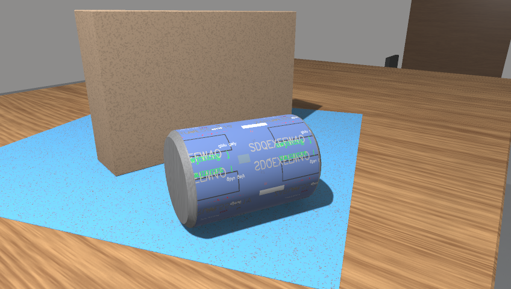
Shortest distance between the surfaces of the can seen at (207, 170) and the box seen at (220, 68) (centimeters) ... 7.7 centimetres
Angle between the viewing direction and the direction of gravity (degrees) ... 69 degrees
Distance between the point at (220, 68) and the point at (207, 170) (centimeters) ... 19.0 centimetres
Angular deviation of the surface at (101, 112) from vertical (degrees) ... 0 degrees
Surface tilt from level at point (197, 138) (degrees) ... 19 degrees
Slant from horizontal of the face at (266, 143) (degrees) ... 43 degrees
